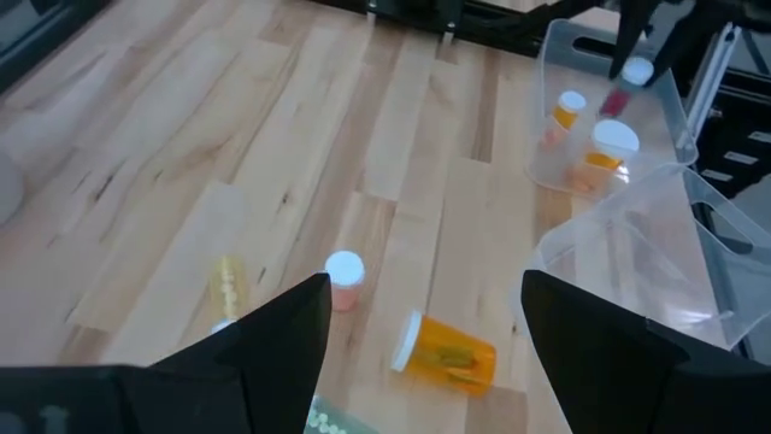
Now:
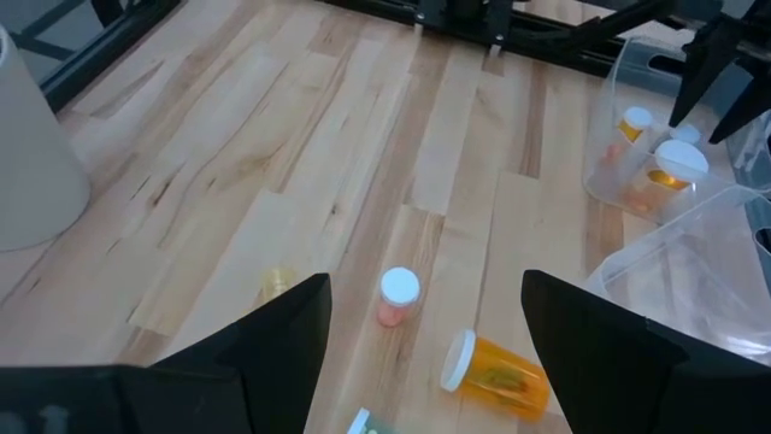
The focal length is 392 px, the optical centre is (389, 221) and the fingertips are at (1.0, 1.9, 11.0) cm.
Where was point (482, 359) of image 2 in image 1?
[431, 339]
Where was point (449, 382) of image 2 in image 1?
[397, 363]
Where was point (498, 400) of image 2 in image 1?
[447, 378]
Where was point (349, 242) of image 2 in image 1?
[301, 230]
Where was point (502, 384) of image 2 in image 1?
[451, 362]
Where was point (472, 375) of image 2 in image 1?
[421, 355]
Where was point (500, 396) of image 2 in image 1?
[449, 374]
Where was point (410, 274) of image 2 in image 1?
[355, 257]
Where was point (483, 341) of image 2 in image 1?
[431, 321]
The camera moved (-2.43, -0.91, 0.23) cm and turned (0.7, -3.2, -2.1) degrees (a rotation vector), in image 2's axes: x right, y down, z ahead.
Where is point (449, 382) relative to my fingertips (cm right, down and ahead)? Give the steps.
In image 1: (397, 363)
Lens distortion: small
Without the rotation = (397, 363) rotated by (-0.7, 3.2, 2.1) degrees = (414, 369)
Disparity in x = 414 − 449 = -35 px
Pixels from centre = 414 − 389 = 25 px
Depth = (focal length × move right − pixels from centre × move ahead) ÷ disparity = (392 × (-2.43) − 25 × 0.23) ÷ (-35) = (-952.56 − 5.75) ÷ (-35) = -958.31 ÷ (-35) = 27.4 cm
Right of the camera ≈ 4.3 cm
Down from the camera ≈ 11.4 cm
From the fingertips = (right, down, depth) − fingertips = (4.3, 11.4, 27.4) − (1.0, 1.9, 11.0) = (3.3, 9.5, 16.4) cm
Between the fingers? no
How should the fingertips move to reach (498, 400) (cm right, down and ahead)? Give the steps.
In image 1: (447, 378)
Lens distortion: small
Without the rotation = (447, 378) rotated by (-0.7, 3.2, 2.1) degrees = (464, 388)
Disparity in x = 464 − 498 = -34 px
Pixels from centre = 464 − 389 = 75 px
Depth = (focal length × move right − pixels from centre × move ahead) ÷ disparity = (392 × (-2.43) − 75 × 0.23) ÷ (-34) = (-952.56 − 17.25) ÷ (-34) = -969.81 ÷ (-34) = 28.5 cm
Right of the camera ≈ 8.0 cm
Down from the camera ≈ 13.2 cm
From the fingertips = (right, down, depth) − fingertips = (8.0, 13.2, 28.5) − (1.0, 1.9, 11.0) = (7.0, 11.3, 17.5) cm
Between the fingers? no
